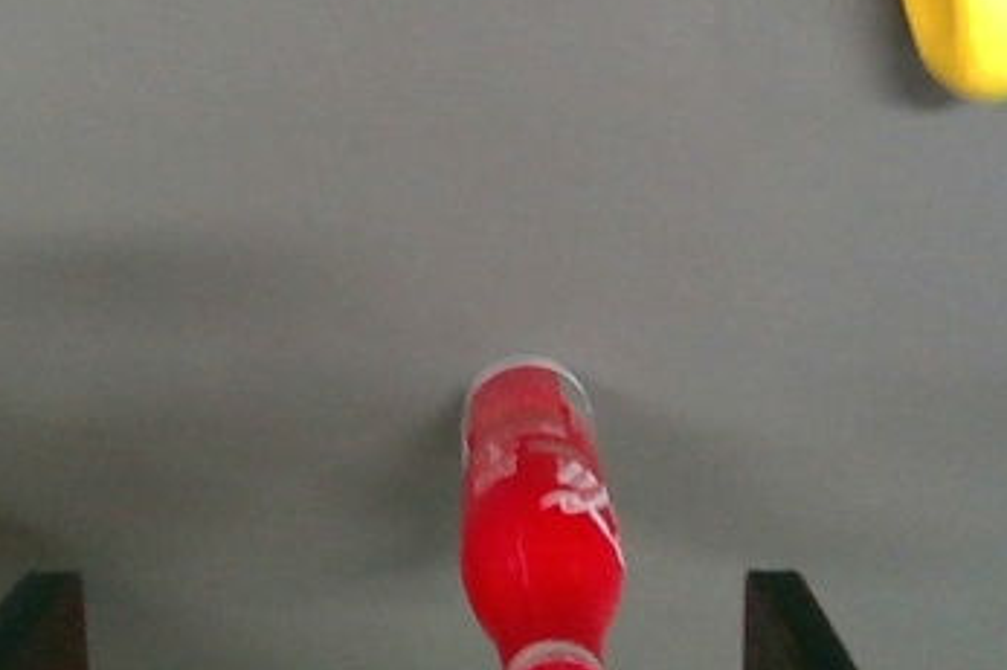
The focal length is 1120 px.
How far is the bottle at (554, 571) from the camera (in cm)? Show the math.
Actual span: about 4.7 cm
Edge pixels: (462, 571), (622, 571)
Span in the image = 622 - 462 = 160 px
Depth = focal length * actual span / span in the image = 1120 * 4.7 / 160 = 32.9 cm
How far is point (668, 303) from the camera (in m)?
0.446
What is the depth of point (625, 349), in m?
0.451
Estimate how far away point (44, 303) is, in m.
0.438
